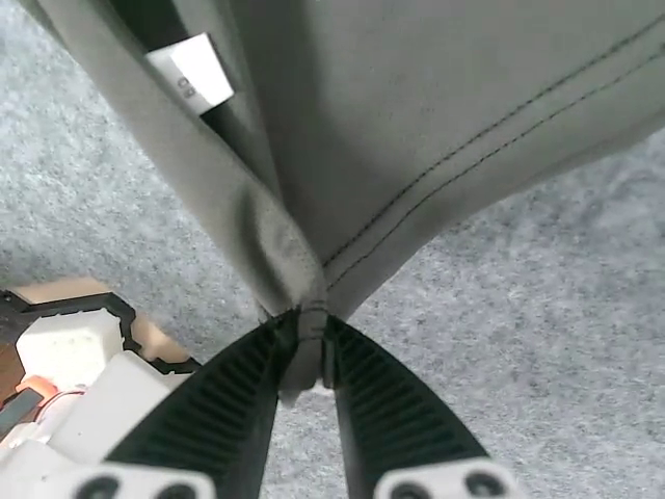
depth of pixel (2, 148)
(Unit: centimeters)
approximately 18.7 cm
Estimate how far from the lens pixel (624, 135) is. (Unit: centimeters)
approximately 13.0 cm
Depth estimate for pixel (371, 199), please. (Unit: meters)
approximately 0.148 m
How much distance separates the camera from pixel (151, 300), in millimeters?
approximately 219 mm
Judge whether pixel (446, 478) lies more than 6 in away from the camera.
no
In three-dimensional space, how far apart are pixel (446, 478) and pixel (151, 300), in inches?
approximately 7.1 in
